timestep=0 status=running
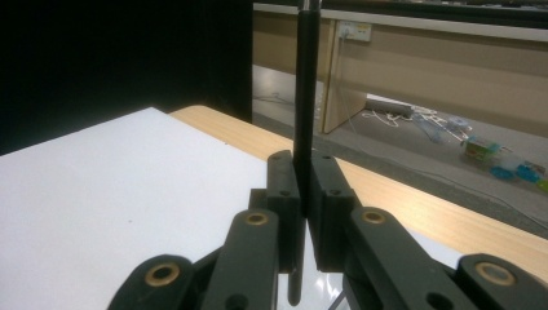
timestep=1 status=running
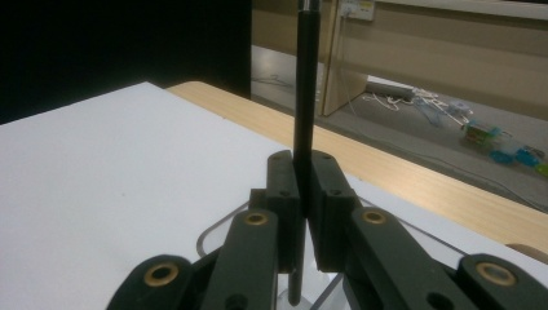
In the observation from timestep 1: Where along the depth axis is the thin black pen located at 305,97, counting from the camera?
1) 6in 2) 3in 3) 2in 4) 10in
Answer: 2) 3in
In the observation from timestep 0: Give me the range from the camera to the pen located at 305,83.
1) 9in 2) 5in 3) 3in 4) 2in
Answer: 3) 3in
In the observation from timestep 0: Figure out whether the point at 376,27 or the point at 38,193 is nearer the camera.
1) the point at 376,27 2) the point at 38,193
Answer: 2) the point at 38,193
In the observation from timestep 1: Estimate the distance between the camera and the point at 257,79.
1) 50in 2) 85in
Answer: 2) 85in
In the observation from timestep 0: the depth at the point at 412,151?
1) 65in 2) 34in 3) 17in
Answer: 1) 65in
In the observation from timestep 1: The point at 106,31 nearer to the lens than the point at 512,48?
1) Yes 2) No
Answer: 1) Yes
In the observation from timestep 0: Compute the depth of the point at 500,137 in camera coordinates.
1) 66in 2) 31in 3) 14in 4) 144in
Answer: 1) 66in
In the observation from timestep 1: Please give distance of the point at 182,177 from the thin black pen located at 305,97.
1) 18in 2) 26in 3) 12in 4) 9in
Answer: 4) 9in
